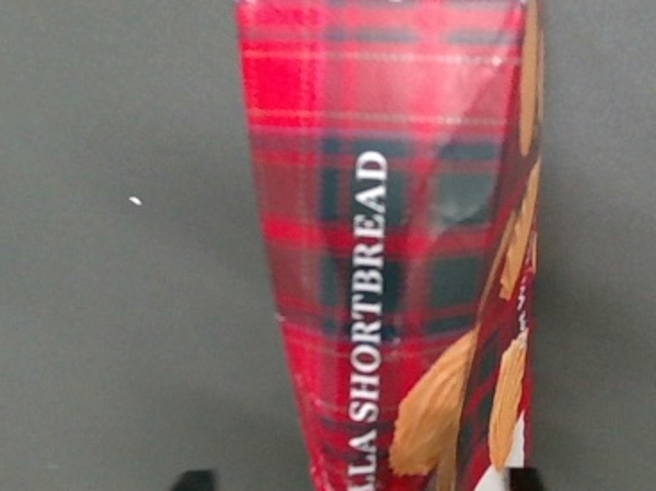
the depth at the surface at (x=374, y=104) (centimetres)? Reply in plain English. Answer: Measured from the camera, the surface at (x=374, y=104) is 10.2 cm away.
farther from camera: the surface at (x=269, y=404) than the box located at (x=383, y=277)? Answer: Yes.
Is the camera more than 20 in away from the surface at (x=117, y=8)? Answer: No.
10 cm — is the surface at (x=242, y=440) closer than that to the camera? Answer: No.
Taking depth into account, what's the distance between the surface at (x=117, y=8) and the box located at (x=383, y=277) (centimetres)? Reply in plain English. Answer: Straight-line distance, the surface at (x=117, y=8) to the box located at (x=383, y=277): 15.2 cm.
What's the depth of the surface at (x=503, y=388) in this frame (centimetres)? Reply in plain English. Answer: Measured from the camera, the surface at (x=503, y=388) is 19.3 cm away.
